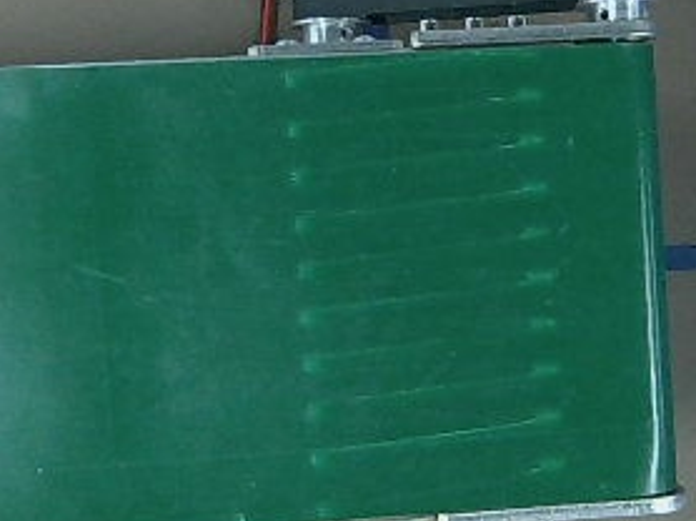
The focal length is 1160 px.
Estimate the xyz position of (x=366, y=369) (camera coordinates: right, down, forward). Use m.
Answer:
(0.006, 0.035, 0.376)

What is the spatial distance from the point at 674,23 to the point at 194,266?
0.672 ft

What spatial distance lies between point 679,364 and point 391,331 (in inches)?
5.17

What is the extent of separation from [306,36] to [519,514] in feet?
0.58

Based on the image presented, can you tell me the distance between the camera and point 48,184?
0.38 m

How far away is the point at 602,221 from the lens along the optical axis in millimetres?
372

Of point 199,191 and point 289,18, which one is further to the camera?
point 289,18

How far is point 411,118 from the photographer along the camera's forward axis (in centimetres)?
37.2

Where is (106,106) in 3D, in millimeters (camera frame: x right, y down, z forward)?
(-75, -49, 374)

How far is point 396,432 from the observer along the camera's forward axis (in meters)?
0.38

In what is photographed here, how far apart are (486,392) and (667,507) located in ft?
0.23

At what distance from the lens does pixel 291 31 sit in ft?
1.43

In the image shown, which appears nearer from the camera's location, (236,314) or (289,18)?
(236,314)

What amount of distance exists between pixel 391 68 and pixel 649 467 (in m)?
0.15

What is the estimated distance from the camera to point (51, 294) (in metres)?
0.38

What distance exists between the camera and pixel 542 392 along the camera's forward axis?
1.231ft

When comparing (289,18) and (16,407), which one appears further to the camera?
(289,18)

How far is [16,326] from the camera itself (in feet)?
1.24

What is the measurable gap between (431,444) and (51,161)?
0.15m

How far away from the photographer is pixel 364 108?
37.2cm

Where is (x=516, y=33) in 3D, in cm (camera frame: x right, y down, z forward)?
(5.4, -7.3, 36.9)
